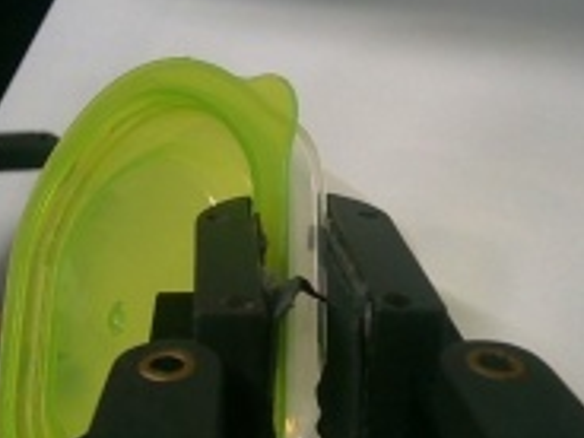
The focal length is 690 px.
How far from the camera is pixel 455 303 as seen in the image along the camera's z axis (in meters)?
0.187

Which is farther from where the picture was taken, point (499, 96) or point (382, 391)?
point (499, 96)

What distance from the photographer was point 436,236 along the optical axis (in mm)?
199

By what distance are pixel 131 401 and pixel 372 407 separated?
0.100ft

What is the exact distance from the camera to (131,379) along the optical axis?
0.232 ft

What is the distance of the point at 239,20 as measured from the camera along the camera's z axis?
0.311 m

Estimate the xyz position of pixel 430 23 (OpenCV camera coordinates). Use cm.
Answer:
(4.4, -6.4, 22.9)

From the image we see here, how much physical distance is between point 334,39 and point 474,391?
207 mm

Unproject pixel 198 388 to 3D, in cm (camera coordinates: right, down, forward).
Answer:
(-1.0, 1.7, 7.0)

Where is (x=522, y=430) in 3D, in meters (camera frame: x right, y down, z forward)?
(0.021, 0.019, 0.065)

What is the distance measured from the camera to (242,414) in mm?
81

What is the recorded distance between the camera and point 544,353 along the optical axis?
167 mm

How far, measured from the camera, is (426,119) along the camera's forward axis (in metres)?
0.216

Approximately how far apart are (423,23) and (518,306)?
10.3 centimetres

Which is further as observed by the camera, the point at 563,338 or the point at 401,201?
the point at 401,201

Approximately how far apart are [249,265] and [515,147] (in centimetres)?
12.1

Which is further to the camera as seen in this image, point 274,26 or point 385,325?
point 274,26

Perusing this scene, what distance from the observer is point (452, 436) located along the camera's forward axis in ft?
0.231

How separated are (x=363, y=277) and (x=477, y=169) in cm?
11.9

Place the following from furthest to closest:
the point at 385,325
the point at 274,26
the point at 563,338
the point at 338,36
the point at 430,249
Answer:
the point at 274,26, the point at 338,36, the point at 430,249, the point at 563,338, the point at 385,325

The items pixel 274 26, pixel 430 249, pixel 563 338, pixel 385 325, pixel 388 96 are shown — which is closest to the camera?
pixel 385 325

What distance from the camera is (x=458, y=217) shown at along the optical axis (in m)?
0.196

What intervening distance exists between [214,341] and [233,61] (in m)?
0.239
